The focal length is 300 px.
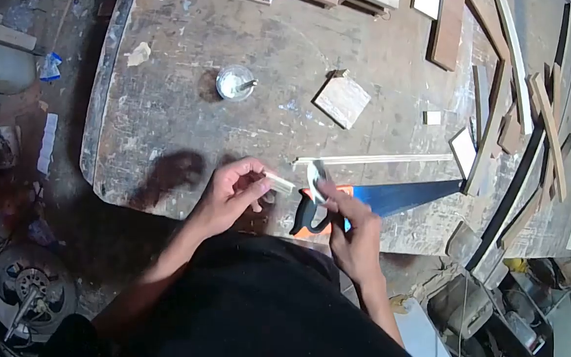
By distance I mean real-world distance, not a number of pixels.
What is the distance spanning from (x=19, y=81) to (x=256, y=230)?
1.391 m

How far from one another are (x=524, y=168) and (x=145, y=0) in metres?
1.257

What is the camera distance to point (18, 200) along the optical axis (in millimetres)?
1184

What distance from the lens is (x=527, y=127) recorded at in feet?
2.472

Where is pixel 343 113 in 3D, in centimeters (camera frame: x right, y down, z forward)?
(13.6, -14.9, 67.4)

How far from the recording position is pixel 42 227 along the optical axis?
1.248 meters

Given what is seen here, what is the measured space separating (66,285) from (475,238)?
6.290 feet

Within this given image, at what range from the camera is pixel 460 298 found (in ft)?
4.630

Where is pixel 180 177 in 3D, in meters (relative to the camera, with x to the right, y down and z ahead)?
(-0.235, -0.002, 0.649)

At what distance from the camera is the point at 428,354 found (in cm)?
127.7

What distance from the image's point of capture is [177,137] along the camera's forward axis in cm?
63.3

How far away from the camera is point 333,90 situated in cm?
66.4

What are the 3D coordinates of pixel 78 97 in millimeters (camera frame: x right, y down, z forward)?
(-1065, -406, 1241)

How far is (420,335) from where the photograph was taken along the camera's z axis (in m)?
1.393

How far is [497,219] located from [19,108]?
223.0 centimetres

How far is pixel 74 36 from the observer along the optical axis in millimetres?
1147

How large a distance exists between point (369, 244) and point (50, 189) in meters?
1.645
